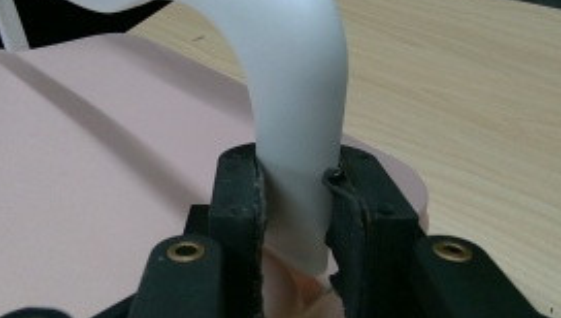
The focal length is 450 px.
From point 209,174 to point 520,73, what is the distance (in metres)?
0.361

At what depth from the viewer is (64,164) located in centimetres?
15.6

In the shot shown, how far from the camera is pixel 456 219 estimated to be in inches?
12.64

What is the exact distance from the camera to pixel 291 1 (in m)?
0.076

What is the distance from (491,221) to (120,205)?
0.880 ft

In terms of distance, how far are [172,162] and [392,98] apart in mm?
298

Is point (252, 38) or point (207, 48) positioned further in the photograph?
point (207, 48)

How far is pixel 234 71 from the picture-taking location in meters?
0.480

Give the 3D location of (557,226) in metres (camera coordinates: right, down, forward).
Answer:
(0.183, 0.044, 0.307)

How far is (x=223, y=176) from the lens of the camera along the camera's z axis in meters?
0.086

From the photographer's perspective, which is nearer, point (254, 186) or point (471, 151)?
point (254, 186)

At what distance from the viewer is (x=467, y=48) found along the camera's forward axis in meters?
0.442

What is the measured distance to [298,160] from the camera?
90mm

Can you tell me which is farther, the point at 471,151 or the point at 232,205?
the point at 471,151

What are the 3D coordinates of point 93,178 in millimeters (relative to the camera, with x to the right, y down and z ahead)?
(-63, 7, 147)

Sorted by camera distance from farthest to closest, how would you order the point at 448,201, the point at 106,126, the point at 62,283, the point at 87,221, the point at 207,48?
the point at 207,48
the point at 448,201
the point at 106,126
the point at 87,221
the point at 62,283

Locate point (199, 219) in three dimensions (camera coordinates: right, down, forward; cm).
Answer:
(-1.6, 1.2, 8.6)

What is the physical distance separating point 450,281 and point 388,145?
32.0cm

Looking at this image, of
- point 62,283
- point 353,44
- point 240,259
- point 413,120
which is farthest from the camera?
point 353,44

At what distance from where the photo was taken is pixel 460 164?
1.155ft

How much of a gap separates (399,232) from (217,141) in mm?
102

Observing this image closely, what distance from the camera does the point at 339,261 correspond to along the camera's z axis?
3.45 inches

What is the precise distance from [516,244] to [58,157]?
11.08 inches
